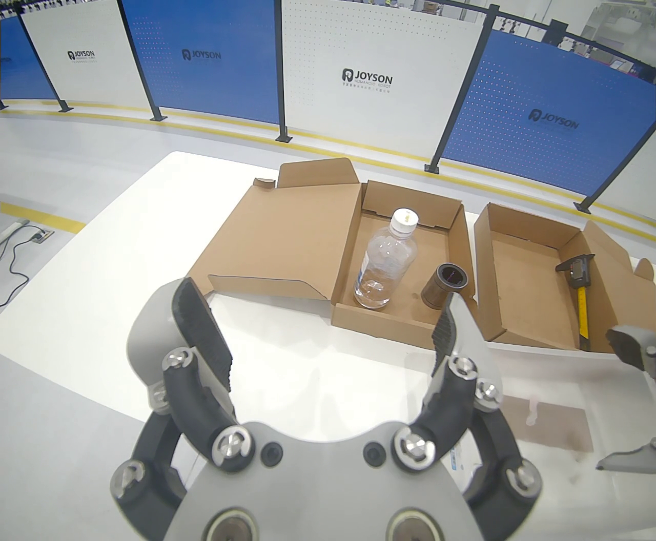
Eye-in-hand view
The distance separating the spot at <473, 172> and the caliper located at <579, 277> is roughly 2.2 meters.
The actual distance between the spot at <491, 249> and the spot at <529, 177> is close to 2.4 meters.
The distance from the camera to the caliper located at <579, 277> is 0.4 meters.
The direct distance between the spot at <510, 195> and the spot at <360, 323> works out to 2.4 meters.
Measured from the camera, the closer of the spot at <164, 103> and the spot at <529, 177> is the spot at <529, 177>.
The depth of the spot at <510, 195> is 2.0 meters.
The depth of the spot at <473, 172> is 2.2 meters.
